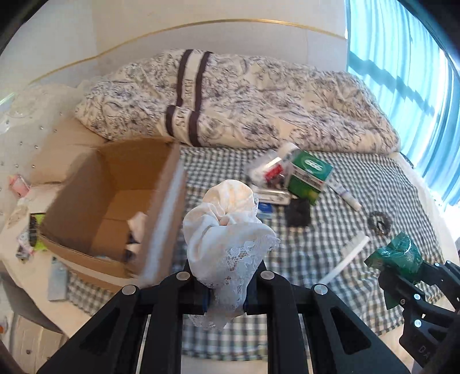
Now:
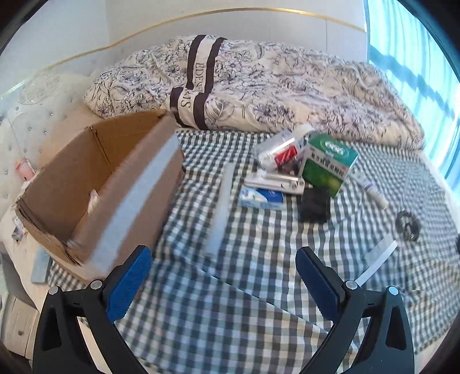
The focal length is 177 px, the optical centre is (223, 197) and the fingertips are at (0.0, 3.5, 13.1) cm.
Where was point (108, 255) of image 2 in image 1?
[153, 266]
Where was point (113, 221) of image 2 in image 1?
[154, 240]
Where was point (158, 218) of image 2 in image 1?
[175, 232]
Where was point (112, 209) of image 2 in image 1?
[154, 230]
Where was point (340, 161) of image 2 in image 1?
[317, 177]
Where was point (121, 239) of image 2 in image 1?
[158, 253]
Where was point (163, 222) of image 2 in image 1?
[177, 234]
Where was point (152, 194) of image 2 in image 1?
[173, 214]
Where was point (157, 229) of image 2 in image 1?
[175, 240]
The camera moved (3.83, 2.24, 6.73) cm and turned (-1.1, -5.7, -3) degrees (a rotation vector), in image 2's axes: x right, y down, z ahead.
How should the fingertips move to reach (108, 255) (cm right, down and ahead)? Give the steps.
Match in image 1: (153, 266)
Lens distortion: too large to triangulate
Depth ≈ 13.6 cm
Right of the camera ≈ -10.9 cm
Down from the camera ≈ 5.5 cm
Offset = (right, down, depth) − fingertips = (-10.9, 5.5, 13.6) − (0.0, 3.5, 13.1) = (-10.9, 2.0, 0.5) cm
Would closing now pinch that exact spot? no
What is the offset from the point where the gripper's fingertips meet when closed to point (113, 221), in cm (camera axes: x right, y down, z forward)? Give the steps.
Match in image 1: (154, 240)
Lens distortion: too large to triangulate
Depth ≈ 14.7 cm
Right of the camera ≈ -10.7 cm
Down from the camera ≈ 2.4 cm
Offset = (right, down, depth) − fingertips = (-10.7, 2.4, 14.7) − (0.0, 3.5, 13.1) = (-10.7, -1.1, 1.6) cm
Would closing now pinch that exact spot? no
